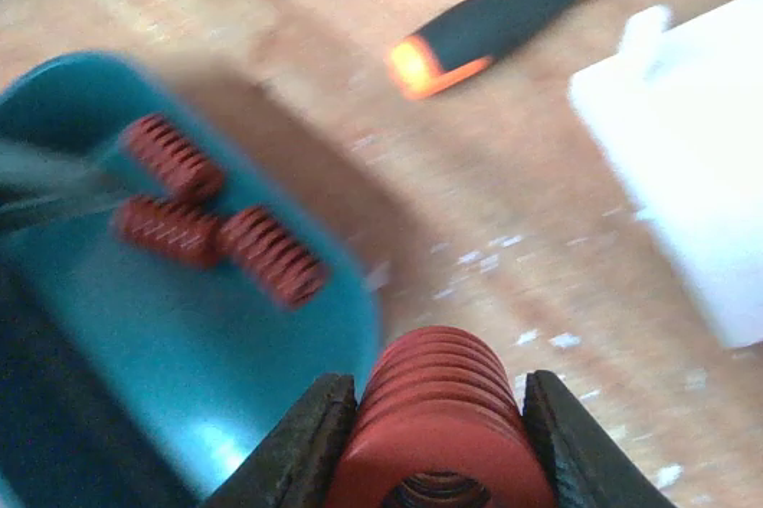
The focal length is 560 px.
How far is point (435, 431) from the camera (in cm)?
7.6
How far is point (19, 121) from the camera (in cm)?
29.2
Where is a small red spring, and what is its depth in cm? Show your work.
Location: (157, 144)
Endpoints: (133, 124), (211, 196)
Span in the image = √((211 - 133)² + (196 - 124)²) = 106 px
Physical span ≈ 5.9 cm
Distance from the camera = focal length · physical span / span in the image = 560 · 5.9 / 106 = 31.2 cm
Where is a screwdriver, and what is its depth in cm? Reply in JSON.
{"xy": [493, 22], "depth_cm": 29.8}
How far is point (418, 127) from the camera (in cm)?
32.1
